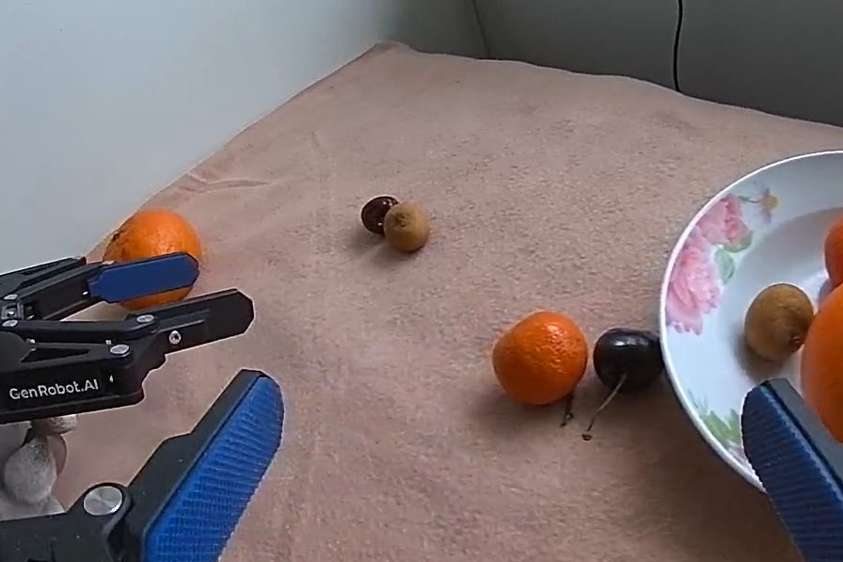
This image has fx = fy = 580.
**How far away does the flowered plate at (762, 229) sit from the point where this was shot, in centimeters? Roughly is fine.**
24

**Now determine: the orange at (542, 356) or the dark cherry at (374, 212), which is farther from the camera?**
dark cherry

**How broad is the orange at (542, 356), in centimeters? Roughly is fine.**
4

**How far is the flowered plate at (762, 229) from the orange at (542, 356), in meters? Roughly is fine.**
0.11

